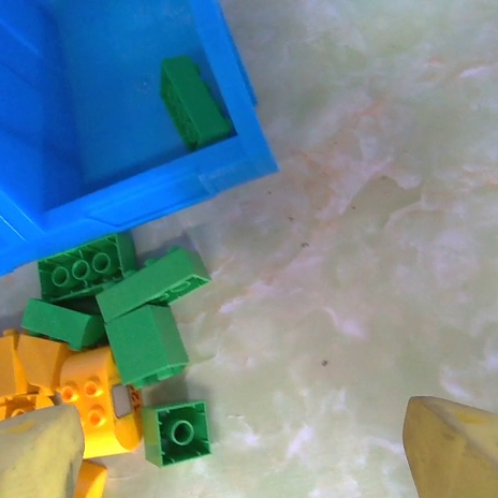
**Question:** If the photo is flipped horizontally, on which side of the yellow brick at pixel (89, 375) would the green lego at pixel (175, 428) appear: right or left?
A: right
B: left
**Answer:** B

**Question:** If the green brick at pixel (173, 276) tows the yellow brick at pixel (89, 375) behind it, which way is the pair heading in the image, left or right?
A: left
B: right
**Answer:** B

